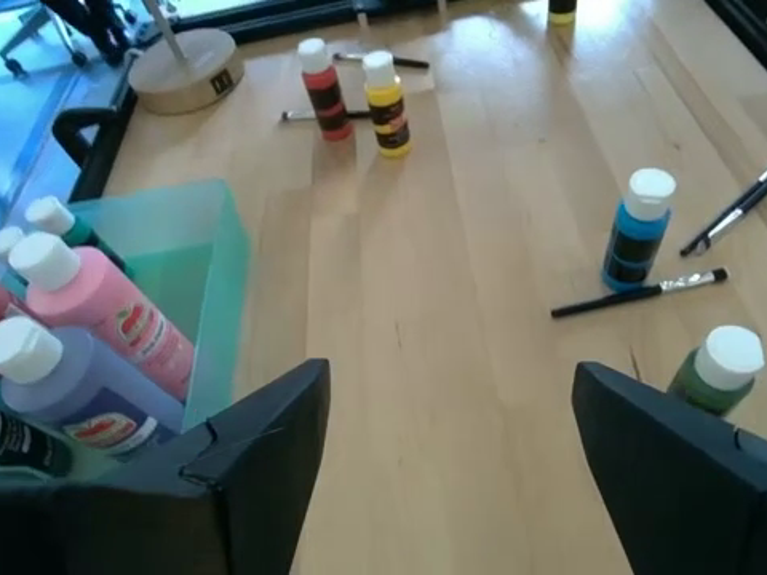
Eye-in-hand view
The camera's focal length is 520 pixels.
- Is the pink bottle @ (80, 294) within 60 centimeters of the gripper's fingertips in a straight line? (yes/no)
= yes
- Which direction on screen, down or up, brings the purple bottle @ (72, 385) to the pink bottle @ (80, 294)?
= up
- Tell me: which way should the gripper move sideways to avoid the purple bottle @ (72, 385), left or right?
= right
